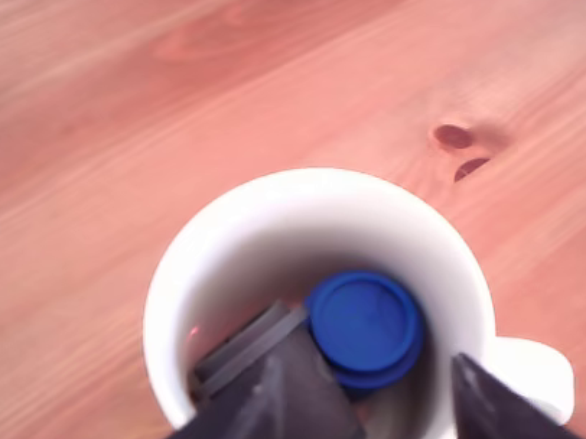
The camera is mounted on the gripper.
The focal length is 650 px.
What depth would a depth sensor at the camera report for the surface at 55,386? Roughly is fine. 22 cm.
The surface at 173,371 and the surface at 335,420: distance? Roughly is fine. It's about 5 cm.
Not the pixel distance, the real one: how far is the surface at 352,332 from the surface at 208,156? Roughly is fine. It's about 12 cm.
